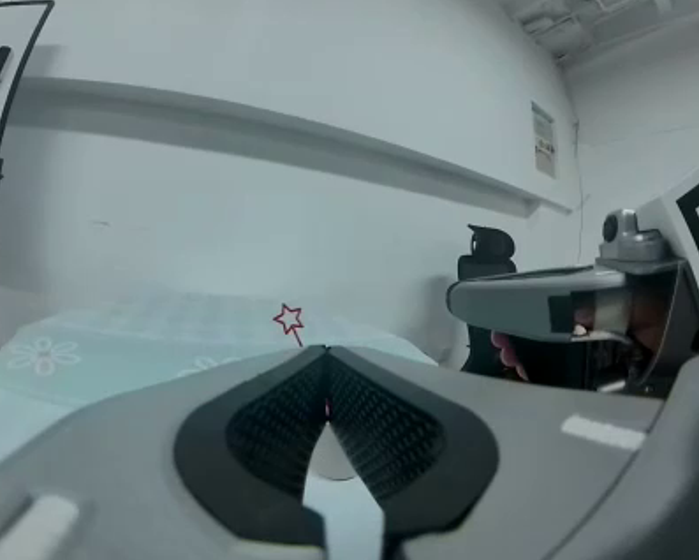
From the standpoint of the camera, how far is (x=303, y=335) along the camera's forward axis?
783 mm

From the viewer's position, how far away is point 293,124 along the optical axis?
927mm

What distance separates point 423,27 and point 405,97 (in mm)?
533

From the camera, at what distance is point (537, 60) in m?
1.61

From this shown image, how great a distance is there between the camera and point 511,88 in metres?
1.43

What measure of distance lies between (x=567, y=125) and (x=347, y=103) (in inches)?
97.53

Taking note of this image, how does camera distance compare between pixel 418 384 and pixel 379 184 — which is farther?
pixel 379 184

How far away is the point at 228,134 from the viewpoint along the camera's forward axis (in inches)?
34.90

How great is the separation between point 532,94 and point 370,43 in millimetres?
1576

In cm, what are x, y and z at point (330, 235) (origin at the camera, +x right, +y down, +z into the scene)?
(-8.6, -19.9, 117.0)

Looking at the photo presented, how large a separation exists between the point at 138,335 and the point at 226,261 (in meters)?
0.50

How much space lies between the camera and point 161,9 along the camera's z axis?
511 mm

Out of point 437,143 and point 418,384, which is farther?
point 437,143

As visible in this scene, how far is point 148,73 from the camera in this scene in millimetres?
578

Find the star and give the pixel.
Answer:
[289,321]

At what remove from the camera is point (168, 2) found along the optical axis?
51.2cm

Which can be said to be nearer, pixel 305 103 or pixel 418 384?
pixel 418 384

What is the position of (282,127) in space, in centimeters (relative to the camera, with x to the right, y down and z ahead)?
(-27.9, -63.3, 96.5)
